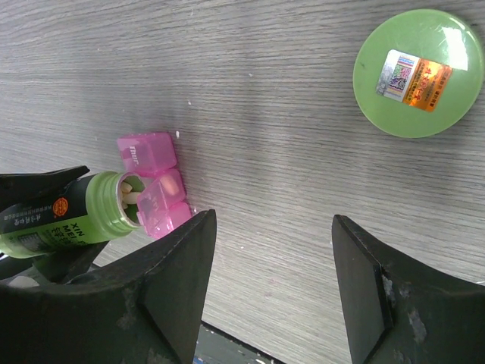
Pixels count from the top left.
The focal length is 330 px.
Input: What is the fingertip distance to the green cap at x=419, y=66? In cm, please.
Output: about 8.8 cm
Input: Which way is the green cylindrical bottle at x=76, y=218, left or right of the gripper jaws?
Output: left
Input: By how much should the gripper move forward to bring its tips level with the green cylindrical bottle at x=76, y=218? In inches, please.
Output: about 1.5 in
